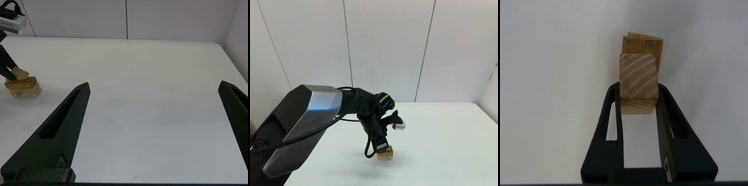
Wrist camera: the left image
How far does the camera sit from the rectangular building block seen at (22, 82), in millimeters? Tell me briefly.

The rectangular building block seen at (22, 82) is at a depth of 393 millimeters.

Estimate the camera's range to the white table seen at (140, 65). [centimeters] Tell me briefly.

The white table seen at (140, 65) is at a depth of 52.4 centimeters.

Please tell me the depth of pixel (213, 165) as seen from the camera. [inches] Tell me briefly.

The distance between the lens and pixel (213, 165) is 10.2 inches.

